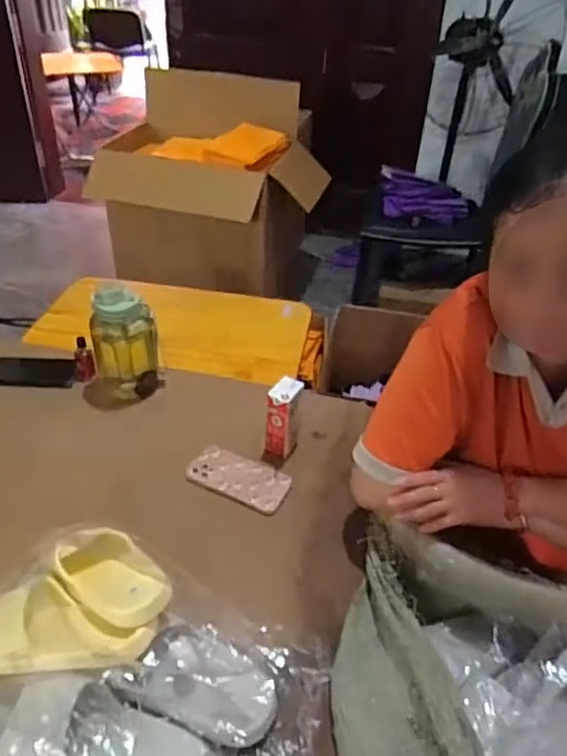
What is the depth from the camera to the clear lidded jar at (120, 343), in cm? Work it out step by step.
Edge pixels: (115, 284), (133, 403)
Real size parallel to the image plane ≈ 21.2 cm
Size in the image = sqrt((133 - 115)^2 + (403 - 284)^2) = 120 px
Focal length ≈ 600 px
Distance = focal length * real size / size in the image = 600 * 21.2 / 120 = 106.0 cm
